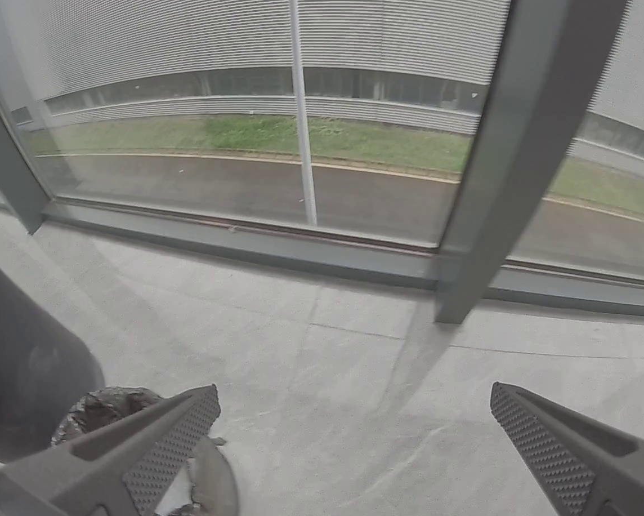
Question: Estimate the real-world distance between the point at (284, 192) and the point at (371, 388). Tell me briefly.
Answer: ~0.426 metres

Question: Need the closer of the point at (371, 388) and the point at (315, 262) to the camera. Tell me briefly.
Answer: Going with the point at (371, 388).

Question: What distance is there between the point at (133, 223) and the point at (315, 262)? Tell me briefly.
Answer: About 0.545 metres, straight-line.

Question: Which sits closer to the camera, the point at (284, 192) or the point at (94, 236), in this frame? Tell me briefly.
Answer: The point at (284, 192).

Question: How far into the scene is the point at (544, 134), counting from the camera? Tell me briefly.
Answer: Approximately 0.230 metres.

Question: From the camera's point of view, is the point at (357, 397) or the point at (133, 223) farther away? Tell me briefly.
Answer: The point at (133, 223) is more distant.

